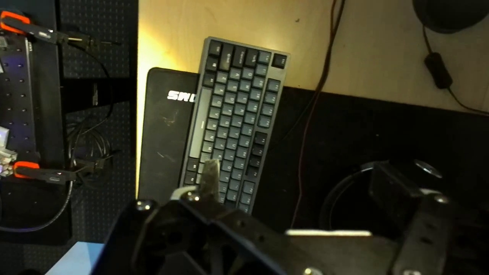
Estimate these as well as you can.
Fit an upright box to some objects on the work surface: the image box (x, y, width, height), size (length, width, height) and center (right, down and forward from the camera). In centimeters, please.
1. black inline cable switch: [424, 52, 29, 37], [6.0, 2.3, 1.5], [30.8, -10.7, 45.0] cm

